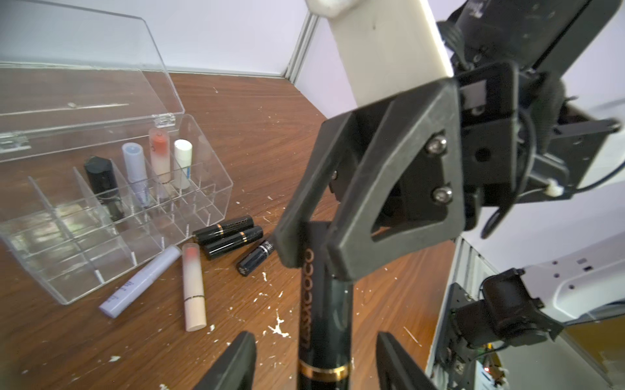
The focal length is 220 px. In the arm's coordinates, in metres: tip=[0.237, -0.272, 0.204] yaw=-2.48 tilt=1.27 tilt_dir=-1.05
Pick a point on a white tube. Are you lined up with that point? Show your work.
White tube: pixel (144, 278)
Spot straight below the gripper: (312, 336)
Gap right in the picture: about -0.114 m
Gap up in the picture: about 0.081 m
Picture right, in the arm's axes = (cos(yaw), sin(yaw)) = (cos(-2.48), sin(-2.48)) = (-0.789, -0.614)
Picture up, in the arm's axes = (-sin(yaw), cos(yaw)) = (0.614, -0.789)
Move = gap right * picture right + gap up * picture up = -0.114 * (-0.789, -0.614) + 0.081 * (0.614, -0.789) = (0.140, 0.006) m
Target = tip + move = (0.237, -0.272) + (0.140, 0.006) = (0.377, -0.266) m
Length of the move = sqrt(0.140^2 + 0.006^2) = 0.140 m
Lined up (within 0.02 m)? 0.140 >= 0.02, so no
